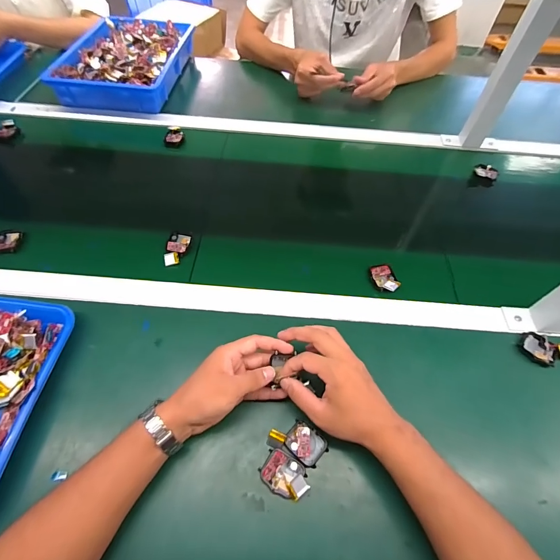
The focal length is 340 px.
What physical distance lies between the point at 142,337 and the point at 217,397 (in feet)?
0.532

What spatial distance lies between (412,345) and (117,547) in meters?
0.397

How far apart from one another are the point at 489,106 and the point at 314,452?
687 mm

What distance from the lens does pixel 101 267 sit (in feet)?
2.068

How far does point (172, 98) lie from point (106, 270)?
0.435 meters

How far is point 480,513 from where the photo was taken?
30.2 cm

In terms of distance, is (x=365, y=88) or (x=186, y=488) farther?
(x=365, y=88)

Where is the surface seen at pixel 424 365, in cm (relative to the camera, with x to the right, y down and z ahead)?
(19.0, 11.4, 44.4)

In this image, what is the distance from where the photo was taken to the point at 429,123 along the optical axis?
3.080 feet

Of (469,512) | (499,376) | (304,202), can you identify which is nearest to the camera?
(469,512)

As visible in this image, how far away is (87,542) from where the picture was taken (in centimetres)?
29.7

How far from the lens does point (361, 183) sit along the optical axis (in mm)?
1023

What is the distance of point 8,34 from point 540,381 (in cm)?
122.8

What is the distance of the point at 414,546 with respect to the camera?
0.336 m

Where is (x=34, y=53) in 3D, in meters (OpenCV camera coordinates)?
(-0.598, -0.553, 0.817)

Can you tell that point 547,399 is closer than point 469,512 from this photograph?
No

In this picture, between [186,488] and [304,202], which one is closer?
[186,488]

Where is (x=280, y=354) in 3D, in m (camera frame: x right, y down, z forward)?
(0.000, 0.087, 0.390)

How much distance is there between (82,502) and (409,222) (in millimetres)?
955

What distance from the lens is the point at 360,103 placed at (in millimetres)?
808

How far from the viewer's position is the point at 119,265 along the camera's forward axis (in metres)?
0.661

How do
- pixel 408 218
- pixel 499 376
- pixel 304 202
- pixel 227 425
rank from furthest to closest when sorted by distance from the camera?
pixel 304 202
pixel 408 218
pixel 499 376
pixel 227 425

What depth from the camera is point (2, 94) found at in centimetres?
73.6
